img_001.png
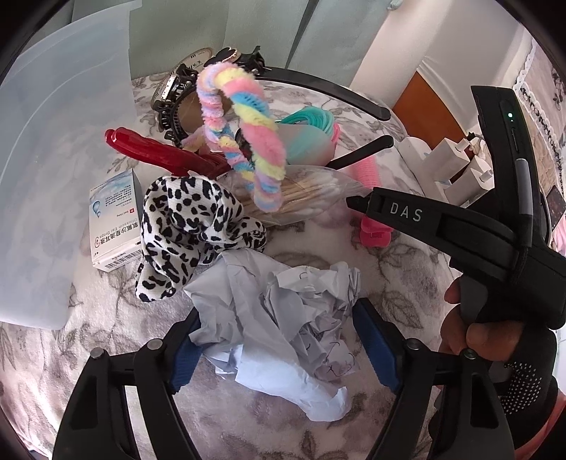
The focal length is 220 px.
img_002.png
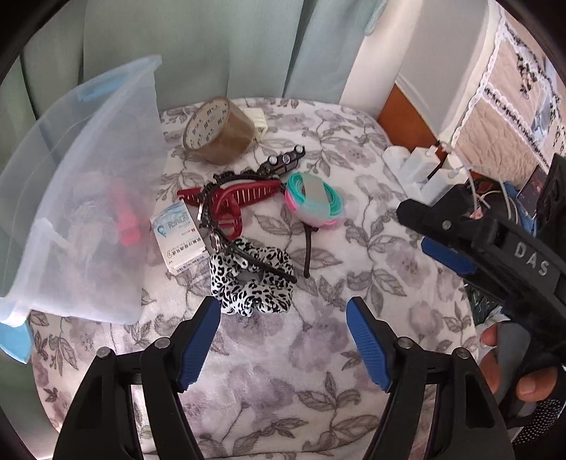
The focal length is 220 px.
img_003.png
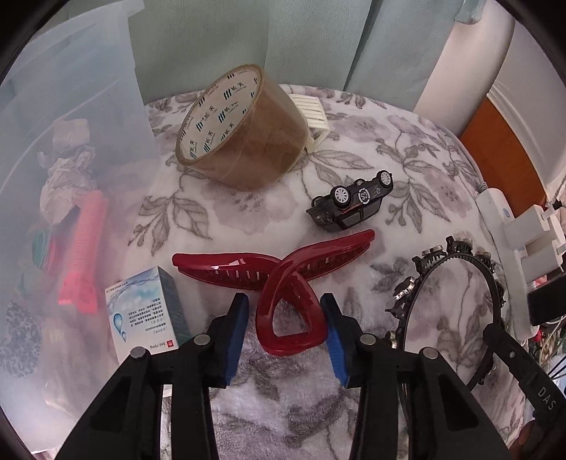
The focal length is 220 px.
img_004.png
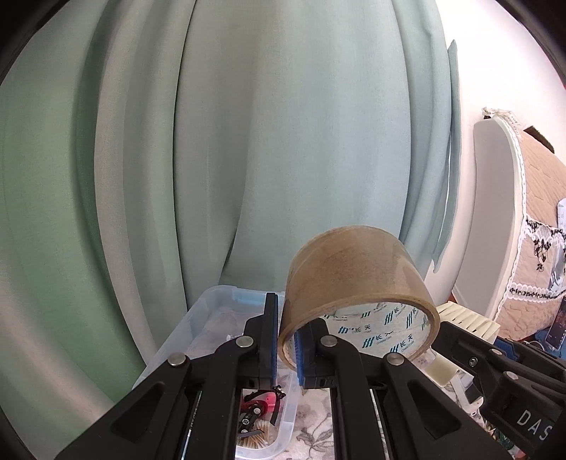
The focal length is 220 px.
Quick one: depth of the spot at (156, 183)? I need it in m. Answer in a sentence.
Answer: I'd say 0.312 m.
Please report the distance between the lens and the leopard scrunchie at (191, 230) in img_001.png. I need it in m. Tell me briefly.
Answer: 0.095 m, roughly.
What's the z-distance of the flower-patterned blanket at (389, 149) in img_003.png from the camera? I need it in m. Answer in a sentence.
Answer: It's 0.201 m away.
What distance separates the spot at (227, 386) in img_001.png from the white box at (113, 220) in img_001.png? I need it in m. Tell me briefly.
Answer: Around 0.137 m, point to point.
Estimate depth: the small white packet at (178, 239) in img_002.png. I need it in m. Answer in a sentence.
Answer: I'd say 0.203 m.
